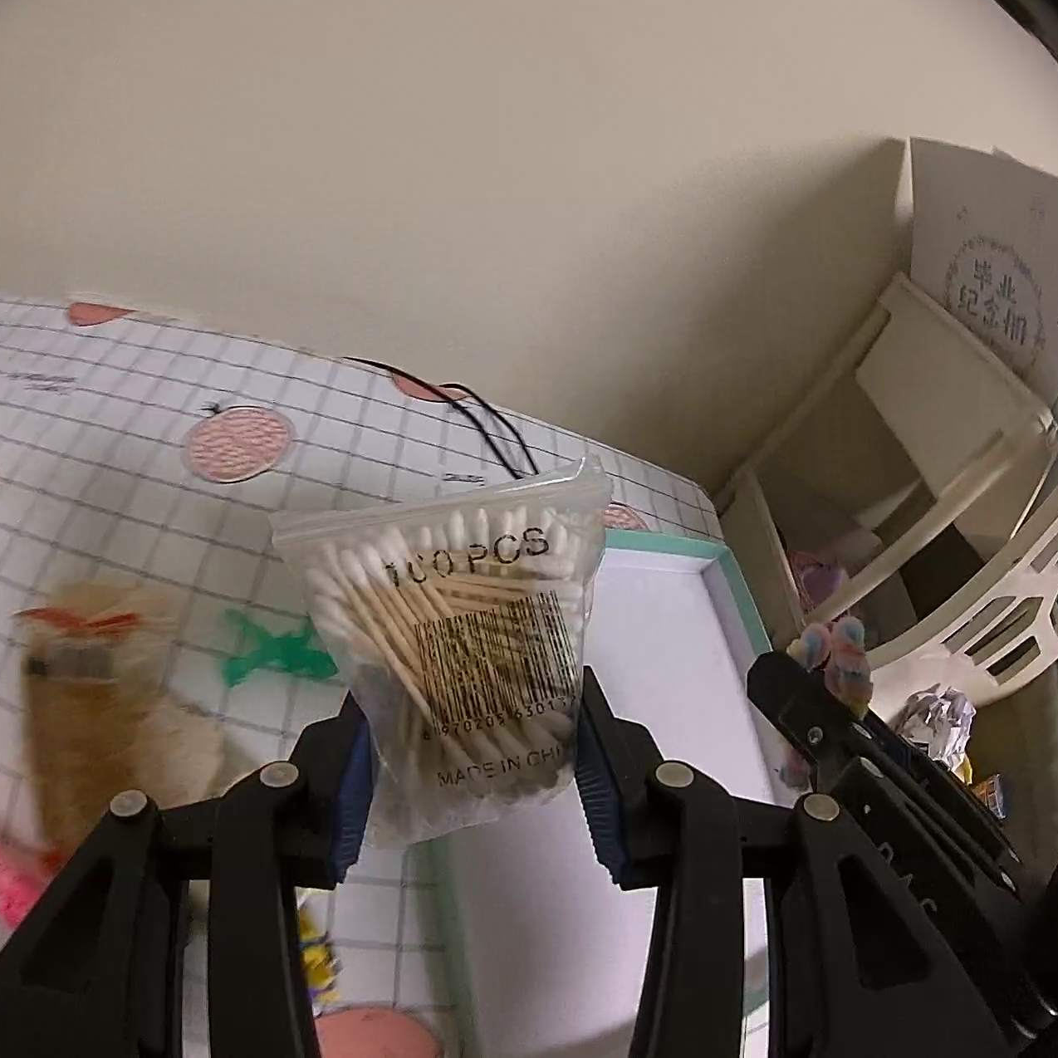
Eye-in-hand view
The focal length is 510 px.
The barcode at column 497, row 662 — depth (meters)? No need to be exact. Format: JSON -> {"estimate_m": 0.11}
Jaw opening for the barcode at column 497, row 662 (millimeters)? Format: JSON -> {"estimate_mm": 33}
